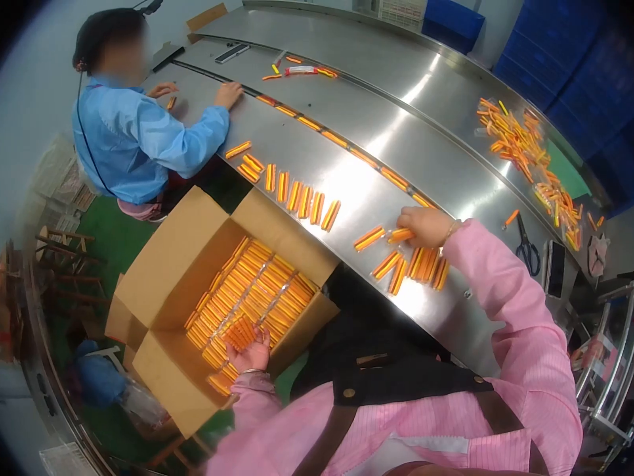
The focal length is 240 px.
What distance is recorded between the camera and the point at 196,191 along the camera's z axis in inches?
24.64

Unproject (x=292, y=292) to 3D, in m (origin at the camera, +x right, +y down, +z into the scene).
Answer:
(-0.073, 0.160, 0.707)

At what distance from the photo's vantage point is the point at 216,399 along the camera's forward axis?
511 millimetres

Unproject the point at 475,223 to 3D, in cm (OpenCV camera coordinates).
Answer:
(27.4, -2.8, 35.7)

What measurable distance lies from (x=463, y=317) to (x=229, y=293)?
2.234 ft

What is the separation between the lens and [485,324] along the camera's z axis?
18.03 inches

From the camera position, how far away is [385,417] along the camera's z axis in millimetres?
222

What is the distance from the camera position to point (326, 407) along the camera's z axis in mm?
243

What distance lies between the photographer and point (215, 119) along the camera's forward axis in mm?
617

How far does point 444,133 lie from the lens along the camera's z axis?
23.64 inches

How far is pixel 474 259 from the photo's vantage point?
0.346 metres

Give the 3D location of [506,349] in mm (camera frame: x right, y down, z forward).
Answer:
(292, 168, 261)

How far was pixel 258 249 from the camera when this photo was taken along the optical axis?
769 mm
